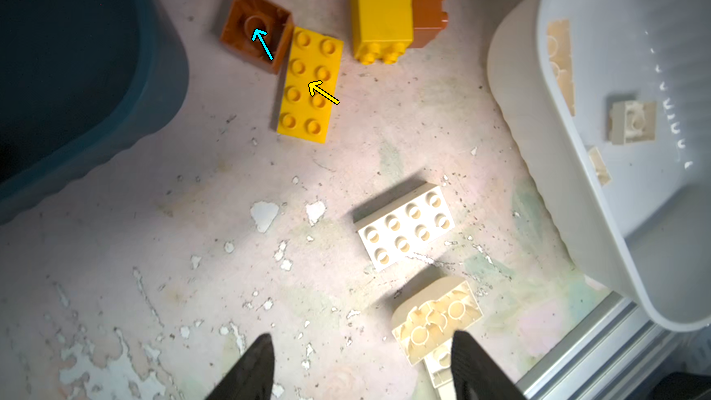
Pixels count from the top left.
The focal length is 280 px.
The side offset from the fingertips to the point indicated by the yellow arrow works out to 32 mm to the left.
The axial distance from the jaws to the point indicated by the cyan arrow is 121 mm.
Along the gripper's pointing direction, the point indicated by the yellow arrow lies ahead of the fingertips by 123 mm.
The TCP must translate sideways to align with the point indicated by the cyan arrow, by 61 mm to the left.
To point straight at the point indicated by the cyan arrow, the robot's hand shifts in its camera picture up.
